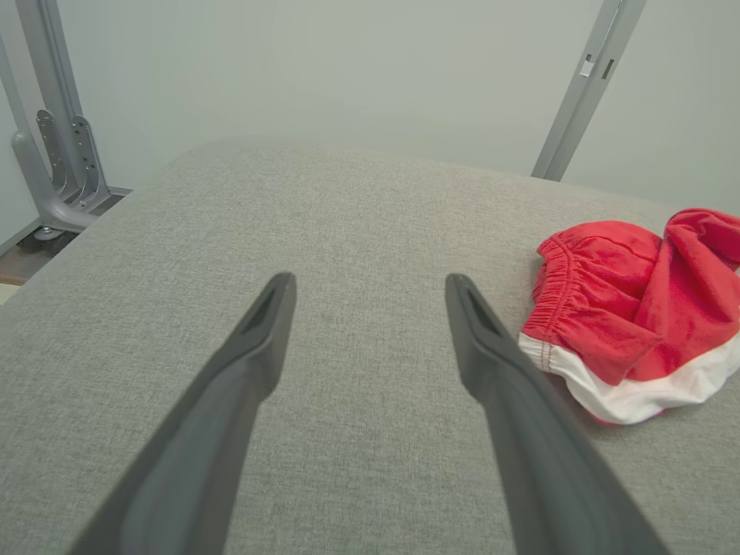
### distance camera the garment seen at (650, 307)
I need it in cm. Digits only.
23.2

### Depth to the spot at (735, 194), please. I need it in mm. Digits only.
837

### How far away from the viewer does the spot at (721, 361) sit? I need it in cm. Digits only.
22.7

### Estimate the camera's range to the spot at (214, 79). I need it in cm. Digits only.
70.3

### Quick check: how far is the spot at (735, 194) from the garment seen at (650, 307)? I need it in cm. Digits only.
91.8

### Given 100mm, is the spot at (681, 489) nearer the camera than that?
nope

